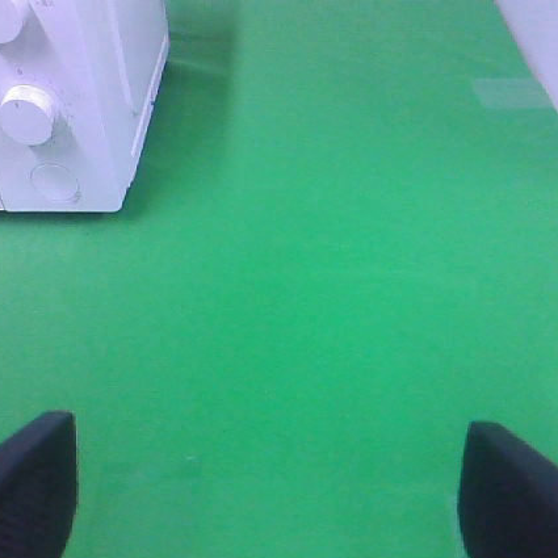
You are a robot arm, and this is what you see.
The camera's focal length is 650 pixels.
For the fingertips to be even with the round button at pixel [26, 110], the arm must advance 34.9 centimetres.
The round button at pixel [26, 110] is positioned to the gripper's left.
